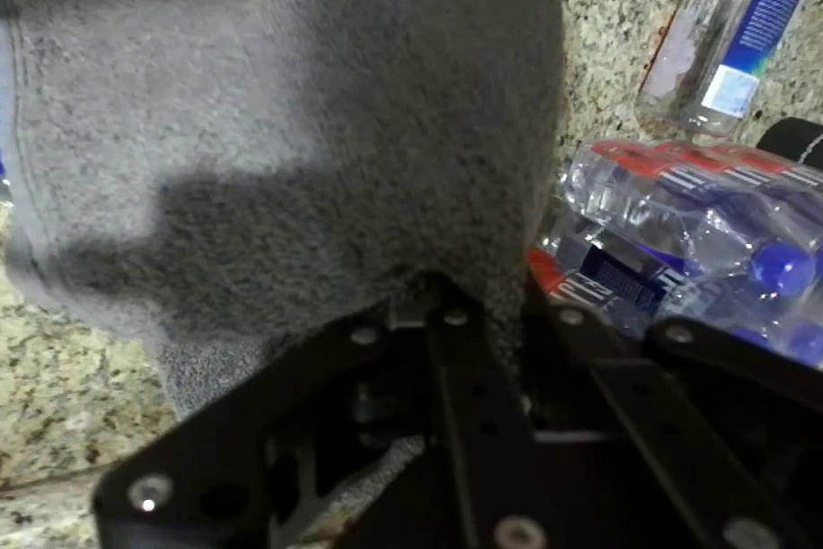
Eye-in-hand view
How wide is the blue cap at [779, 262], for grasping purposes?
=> 3.9 centimeters
